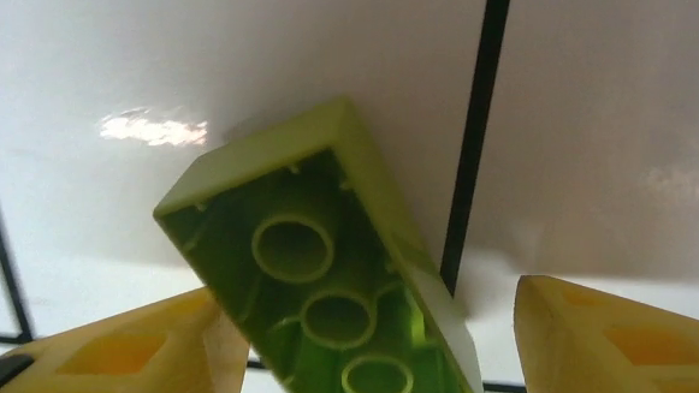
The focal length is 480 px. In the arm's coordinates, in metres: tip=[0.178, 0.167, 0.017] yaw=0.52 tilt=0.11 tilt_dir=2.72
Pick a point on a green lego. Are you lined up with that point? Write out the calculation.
Green lego: at (289, 218)
Spot straight below the gripper: (380, 305)
Gap right in the picture ≈ -0.012 m
Gap up in the picture ≈ 0.029 m
Picture right, in the arm's axes = (cos(yaw), sin(yaw)) = (cos(0.52), sin(0.52)) = (0.868, 0.497)
Picture up, in the arm's axes = (-sin(yaw), cos(yaw)) = (-0.497, 0.868)
Move = gap right × picture right + gap up × picture up = -0.012 × (0.868, 0.497) + 0.029 × (-0.497, 0.868) = (-0.025, 0.019) m
Target = tip + move = (0.178, 0.167) + (-0.025, 0.019) = (0.153, 0.186) m
Length of the move = √((-0.025)² + 0.019²) = 0.031 m
Lined up (within 0.02 m)? 0.031 ≥ 0.02, so no
